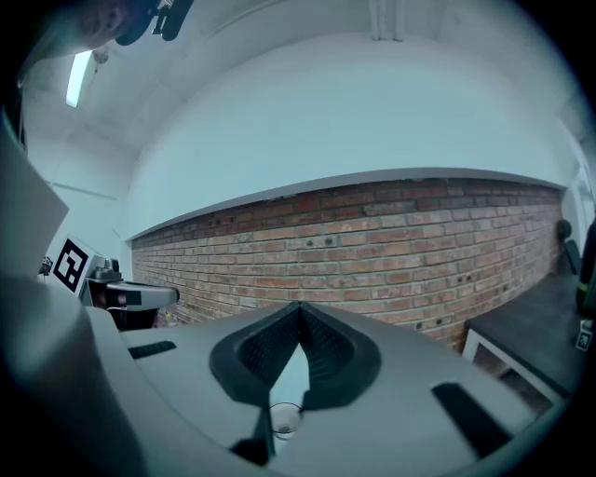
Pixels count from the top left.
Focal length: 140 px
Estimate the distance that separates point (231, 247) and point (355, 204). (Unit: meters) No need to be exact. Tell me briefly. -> The estimated distance from point (355, 204) to point (231, 247) is 0.68 meters.
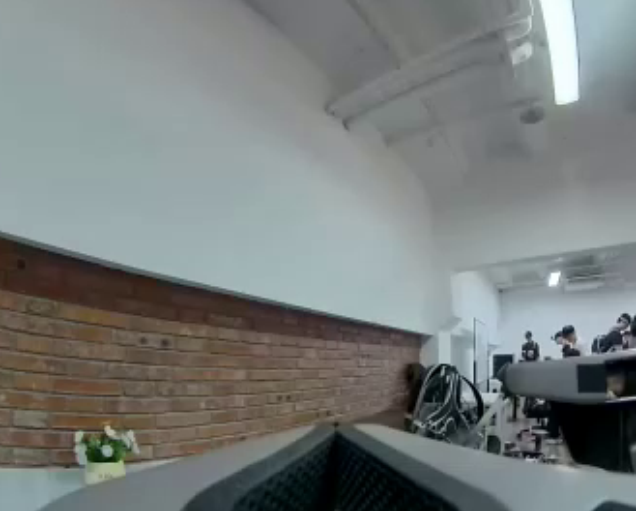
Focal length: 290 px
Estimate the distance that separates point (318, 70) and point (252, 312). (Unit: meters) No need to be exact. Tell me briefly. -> The estimated distance from point (252, 312) to point (318, 70) is 1.67 meters.
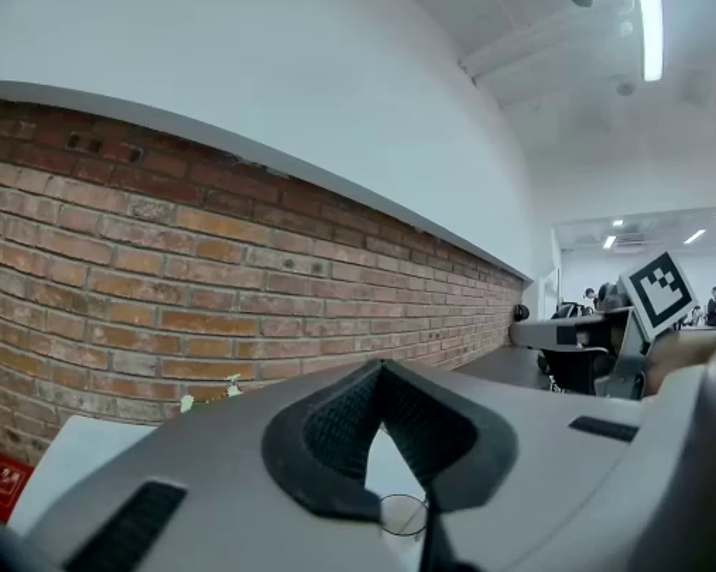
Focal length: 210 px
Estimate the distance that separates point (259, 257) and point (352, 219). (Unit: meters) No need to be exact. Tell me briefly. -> The estimated distance from point (352, 219) to point (259, 257) is 0.31 meters.
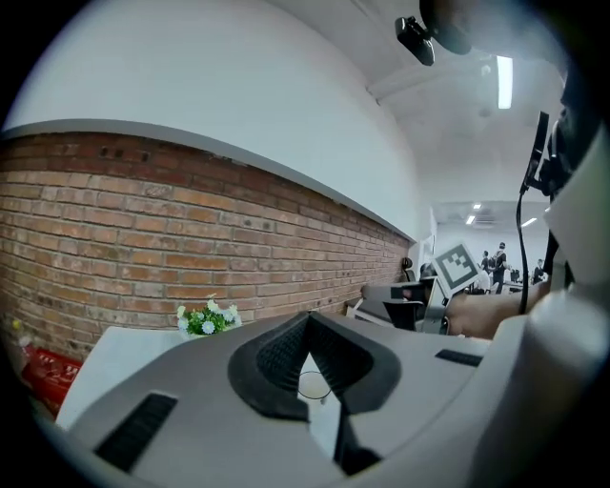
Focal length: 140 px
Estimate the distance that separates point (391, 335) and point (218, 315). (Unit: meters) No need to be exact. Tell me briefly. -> The estimated distance from point (218, 315) to point (391, 335) is 0.45 meters.
